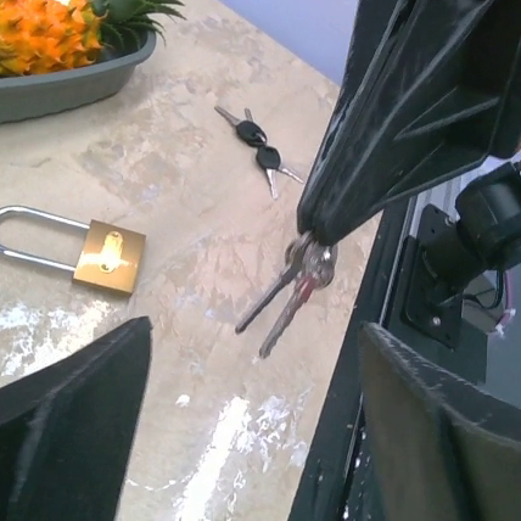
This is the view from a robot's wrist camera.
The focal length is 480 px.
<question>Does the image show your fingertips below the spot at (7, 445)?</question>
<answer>no</answer>
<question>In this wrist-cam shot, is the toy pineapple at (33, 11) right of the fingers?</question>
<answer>no</answer>
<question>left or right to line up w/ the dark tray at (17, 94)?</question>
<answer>left</answer>
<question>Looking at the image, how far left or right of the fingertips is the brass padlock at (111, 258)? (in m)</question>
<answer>left: 0.12m</answer>
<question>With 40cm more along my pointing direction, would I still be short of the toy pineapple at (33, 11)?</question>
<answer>no</answer>
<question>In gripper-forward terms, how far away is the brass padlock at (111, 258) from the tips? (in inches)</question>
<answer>6in</answer>
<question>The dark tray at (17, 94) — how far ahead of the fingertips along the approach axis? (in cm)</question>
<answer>26cm</answer>
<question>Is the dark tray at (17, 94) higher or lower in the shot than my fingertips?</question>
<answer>higher</answer>
